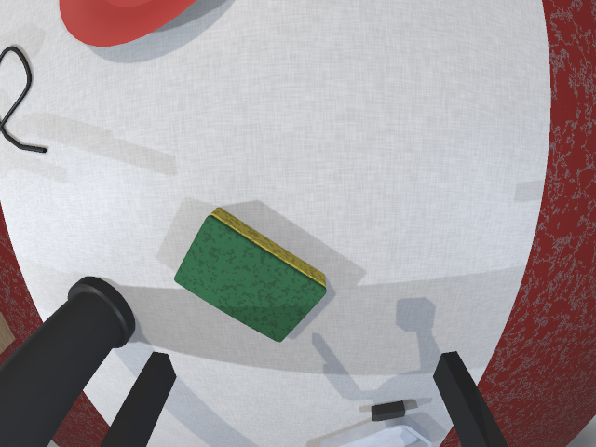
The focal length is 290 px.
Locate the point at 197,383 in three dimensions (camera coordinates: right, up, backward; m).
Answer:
(-0.123, -0.196, -0.302)

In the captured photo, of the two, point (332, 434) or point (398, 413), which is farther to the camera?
point (332, 434)

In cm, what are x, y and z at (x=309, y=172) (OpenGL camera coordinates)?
(0.9, 3.8, -21.2)

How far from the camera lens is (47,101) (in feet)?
0.64

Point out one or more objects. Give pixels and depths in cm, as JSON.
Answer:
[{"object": "plug", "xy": [393, 410], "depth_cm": 28.8}, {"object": "sponge", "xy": [250, 277], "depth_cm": 21.4}]

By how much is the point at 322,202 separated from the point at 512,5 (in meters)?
0.25

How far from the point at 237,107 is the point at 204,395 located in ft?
1.09

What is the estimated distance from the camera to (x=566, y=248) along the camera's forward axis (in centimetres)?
109.5

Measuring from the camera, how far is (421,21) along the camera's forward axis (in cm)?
16.7

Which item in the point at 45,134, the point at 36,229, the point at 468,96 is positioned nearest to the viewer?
the point at 468,96

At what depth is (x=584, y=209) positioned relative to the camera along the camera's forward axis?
1.01 meters

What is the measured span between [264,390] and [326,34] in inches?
14.11

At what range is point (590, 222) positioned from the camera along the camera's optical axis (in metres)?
1.03

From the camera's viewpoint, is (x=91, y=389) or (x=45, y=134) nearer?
(x=45, y=134)

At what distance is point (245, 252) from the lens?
0.678 feet

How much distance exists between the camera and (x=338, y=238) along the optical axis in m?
0.23

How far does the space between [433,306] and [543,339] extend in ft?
6.45

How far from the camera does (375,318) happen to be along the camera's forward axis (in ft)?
0.83
